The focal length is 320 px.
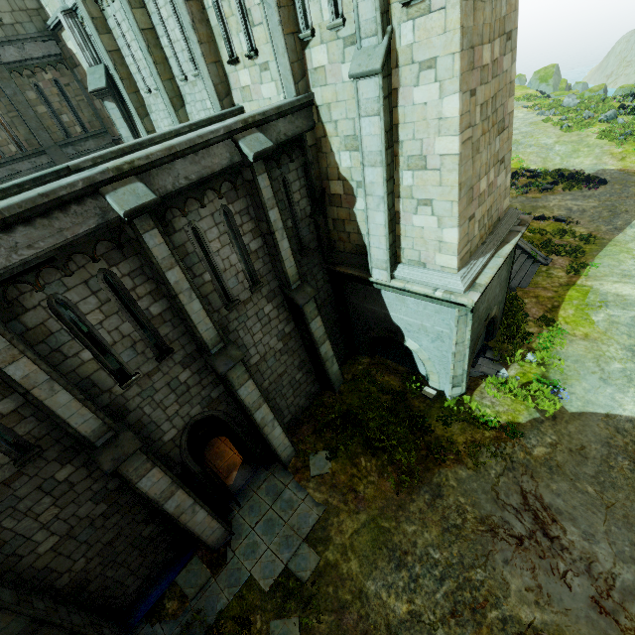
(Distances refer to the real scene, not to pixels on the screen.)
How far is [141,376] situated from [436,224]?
28.1 ft

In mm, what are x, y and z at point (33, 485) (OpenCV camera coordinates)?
(-6047, 3577, 6754)

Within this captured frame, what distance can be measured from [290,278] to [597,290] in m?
14.3

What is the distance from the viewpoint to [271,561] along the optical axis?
9.54 meters

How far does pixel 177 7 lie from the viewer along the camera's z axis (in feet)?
31.0

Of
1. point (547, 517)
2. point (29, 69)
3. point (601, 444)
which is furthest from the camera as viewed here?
point (29, 69)

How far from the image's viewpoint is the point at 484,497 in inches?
374

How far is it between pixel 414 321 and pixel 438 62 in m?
7.02

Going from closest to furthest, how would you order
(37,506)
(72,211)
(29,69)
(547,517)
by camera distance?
(72,211) < (37,506) < (547,517) < (29,69)

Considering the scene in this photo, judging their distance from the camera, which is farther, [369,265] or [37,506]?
[369,265]

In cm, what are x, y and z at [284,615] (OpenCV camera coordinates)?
(-90, 810, 862)

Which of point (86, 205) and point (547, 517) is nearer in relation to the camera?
point (86, 205)

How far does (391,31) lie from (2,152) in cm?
1920

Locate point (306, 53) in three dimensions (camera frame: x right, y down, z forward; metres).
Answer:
(-0.30, -6.97, 8.38)

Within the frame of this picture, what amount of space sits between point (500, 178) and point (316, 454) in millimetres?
10906

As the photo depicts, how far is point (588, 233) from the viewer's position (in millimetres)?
18062

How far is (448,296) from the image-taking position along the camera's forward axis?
8.93 meters

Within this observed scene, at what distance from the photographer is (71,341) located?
655cm

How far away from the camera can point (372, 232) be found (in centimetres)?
948

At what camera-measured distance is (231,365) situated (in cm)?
873

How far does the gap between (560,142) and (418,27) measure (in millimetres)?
30381

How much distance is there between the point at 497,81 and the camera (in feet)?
26.1
